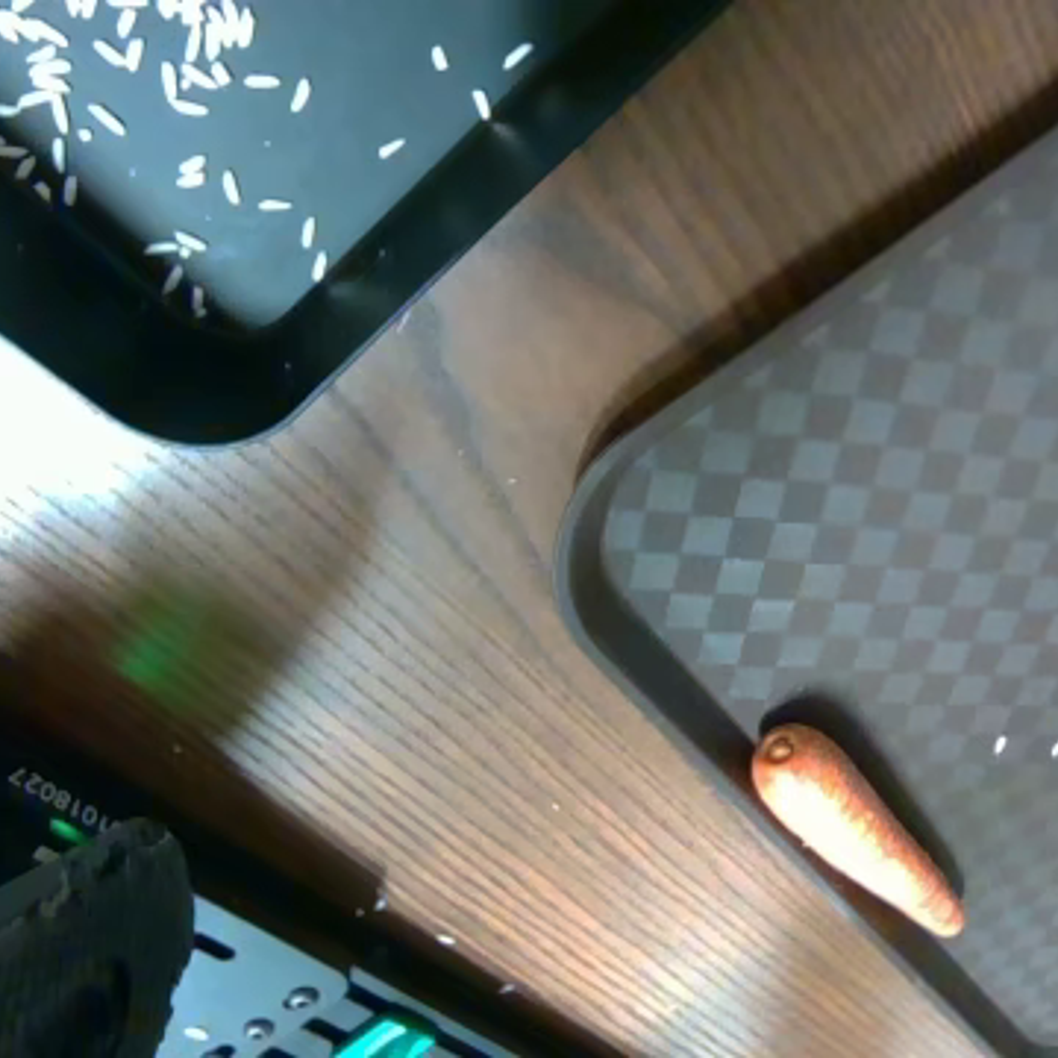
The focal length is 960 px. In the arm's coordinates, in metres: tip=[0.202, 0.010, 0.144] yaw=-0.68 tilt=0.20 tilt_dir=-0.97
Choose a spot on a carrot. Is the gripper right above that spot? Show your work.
Carrot: pixel (815, 792)
Where the gripper would land: (503, 357)
Offset right in the picture ≈ 0.084 m
Offset up in the picture ≈ -0.131 m
Picture right, in the arm's axes = (cos(yaw), sin(yaw)) = (cos(-0.68), sin(-0.68)) = (0.778, -0.629)
Picture up, in the arm's axes = (-sin(yaw), cos(yaw)) = (0.629, 0.778)
Move = offset right · picture right + offset up · picture up = 0.084 · (0.778, -0.629) + (-0.131) · (0.629, 0.778) = (-0.017, -0.155) m
Target = tip + move = (0.202, 0.010) + (-0.017, -0.155) = (0.185, -0.145) m
Length of the move = √((-0.017)² + (-0.155)²) = 0.156 m
Lined up (within 0.02 m)? 0.156 ≥ 0.02, so no
